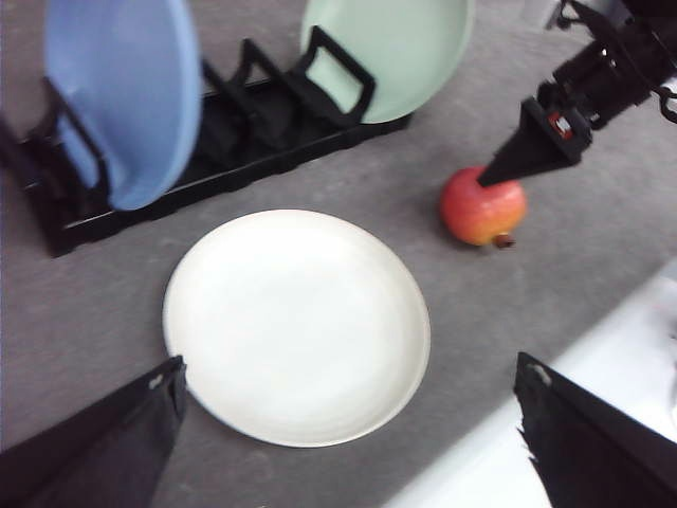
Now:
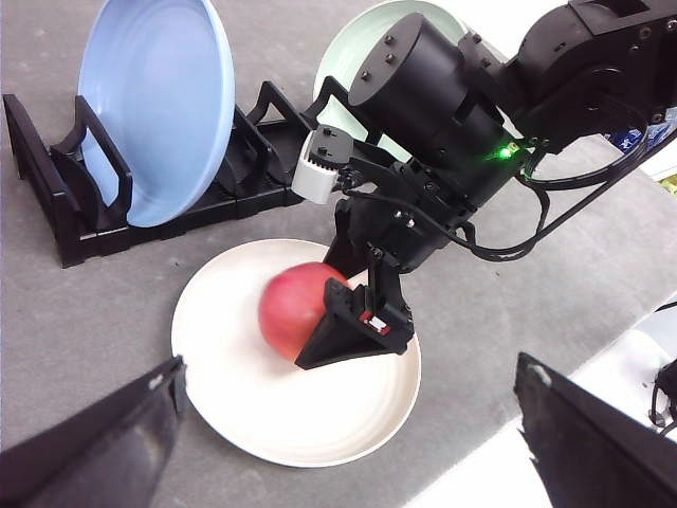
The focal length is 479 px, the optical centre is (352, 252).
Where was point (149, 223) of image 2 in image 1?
[133, 206]
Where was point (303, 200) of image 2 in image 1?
[297, 165]
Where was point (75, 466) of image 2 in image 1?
on the gripper
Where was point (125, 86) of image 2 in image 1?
[97, 59]
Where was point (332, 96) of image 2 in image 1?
[320, 48]
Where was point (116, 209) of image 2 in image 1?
[101, 192]
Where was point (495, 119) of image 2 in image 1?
moved
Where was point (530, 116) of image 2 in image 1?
moved
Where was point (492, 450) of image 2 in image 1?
[507, 414]
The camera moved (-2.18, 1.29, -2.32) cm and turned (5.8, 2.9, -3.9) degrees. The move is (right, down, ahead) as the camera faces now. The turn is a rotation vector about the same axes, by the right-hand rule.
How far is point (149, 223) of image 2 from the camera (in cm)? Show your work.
Same point in image 1: (133, 206)
Lens distortion: small
Corrected for the turn = (133, 206) rotated by (-5.8, -2.9, 3.9) degrees = (107, 238)
Parallax in x = 107 - 149 = -42 px
Pixels from centre = 107 - 352 = -245 px
Depth = (focal length * move right - pixels from centre * move ahead) / parallax = (479 * (-2.18) - (-245) * (-2.32)) / (-42) = (-1044.22 - 568.4) / (-42) = -1612.62 / (-42) = 38.4 cm
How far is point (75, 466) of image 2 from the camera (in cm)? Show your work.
Same point in image 1: it moves with the camera, so can't triangulate
Depth by eye ≈ 7.8 cm
